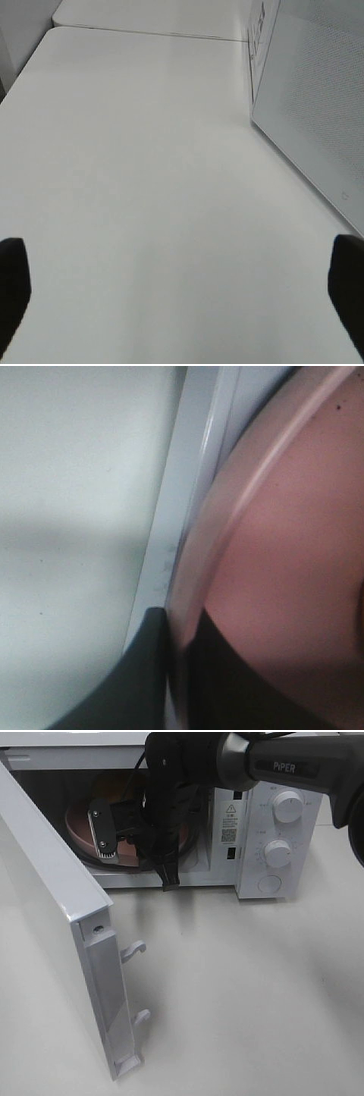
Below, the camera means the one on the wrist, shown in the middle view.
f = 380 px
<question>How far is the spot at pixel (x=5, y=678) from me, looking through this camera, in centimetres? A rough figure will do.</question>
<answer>~17 centimetres.</answer>
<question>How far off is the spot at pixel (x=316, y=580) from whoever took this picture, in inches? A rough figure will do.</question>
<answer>~6 inches.</answer>
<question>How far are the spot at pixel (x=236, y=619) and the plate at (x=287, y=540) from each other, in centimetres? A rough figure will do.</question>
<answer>~3 centimetres.</answer>
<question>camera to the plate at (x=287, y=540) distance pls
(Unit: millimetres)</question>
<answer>~129 millimetres.</answer>
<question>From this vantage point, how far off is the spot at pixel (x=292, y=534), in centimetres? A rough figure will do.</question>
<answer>~13 centimetres.</answer>
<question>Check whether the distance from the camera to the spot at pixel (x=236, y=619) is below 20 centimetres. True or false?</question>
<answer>True.</answer>
